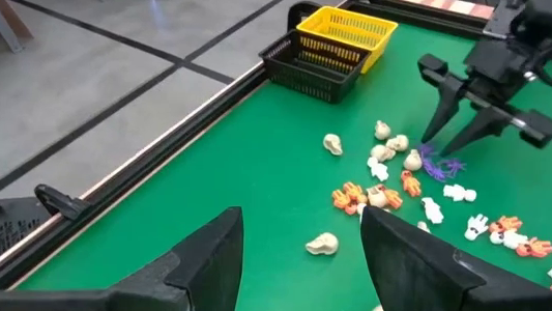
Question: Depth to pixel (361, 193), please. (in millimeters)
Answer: I'd estimate 398 mm.

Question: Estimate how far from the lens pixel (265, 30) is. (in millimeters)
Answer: It's roughly 2322 mm from the lens.

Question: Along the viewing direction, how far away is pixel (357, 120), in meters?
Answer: That's 0.497 m.

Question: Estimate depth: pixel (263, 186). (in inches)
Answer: I'd say 16.3 in.

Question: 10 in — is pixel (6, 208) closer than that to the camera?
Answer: No

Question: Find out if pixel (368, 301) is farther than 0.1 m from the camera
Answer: Yes

